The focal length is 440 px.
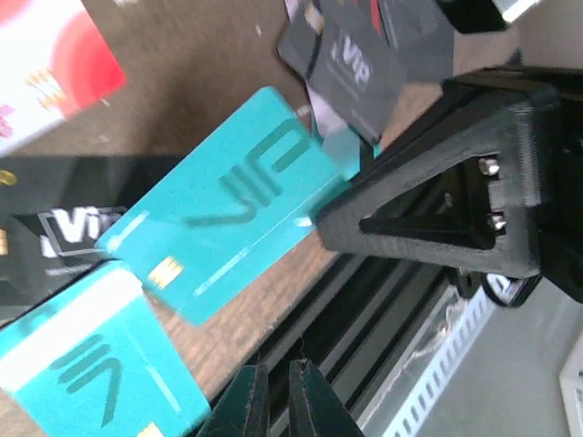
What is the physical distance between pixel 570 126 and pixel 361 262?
0.145m

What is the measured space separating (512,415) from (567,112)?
41.3 cm

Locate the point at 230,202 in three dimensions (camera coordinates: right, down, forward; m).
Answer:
(-0.023, -0.006, 0.161)

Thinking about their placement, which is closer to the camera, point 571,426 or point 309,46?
point 309,46

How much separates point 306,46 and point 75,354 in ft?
0.562

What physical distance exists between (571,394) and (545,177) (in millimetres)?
520

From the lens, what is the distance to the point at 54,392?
0.154 metres

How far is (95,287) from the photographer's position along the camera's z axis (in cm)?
15.9

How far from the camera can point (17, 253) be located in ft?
0.467

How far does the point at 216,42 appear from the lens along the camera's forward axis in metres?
0.186

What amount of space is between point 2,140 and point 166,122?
2.28 inches

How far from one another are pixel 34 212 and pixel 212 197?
0.198ft

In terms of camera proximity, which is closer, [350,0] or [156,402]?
[156,402]

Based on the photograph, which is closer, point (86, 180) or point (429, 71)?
point (86, 180)

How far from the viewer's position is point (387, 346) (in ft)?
0.952

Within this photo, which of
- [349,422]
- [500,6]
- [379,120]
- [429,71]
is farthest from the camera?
[429,71]

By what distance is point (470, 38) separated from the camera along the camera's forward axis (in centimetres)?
32.3

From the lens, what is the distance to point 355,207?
161 mm

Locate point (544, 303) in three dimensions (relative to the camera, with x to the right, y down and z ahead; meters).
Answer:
(0.270, 0.091, 0.473)

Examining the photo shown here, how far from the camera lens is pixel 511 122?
0.455 ft

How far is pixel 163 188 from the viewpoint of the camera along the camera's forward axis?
15.6cm

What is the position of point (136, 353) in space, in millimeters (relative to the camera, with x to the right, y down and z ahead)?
(-63, 54, 173)

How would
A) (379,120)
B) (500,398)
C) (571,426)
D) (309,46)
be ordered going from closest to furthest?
(309,46) < (379,120) < (500,398) < (571,426)
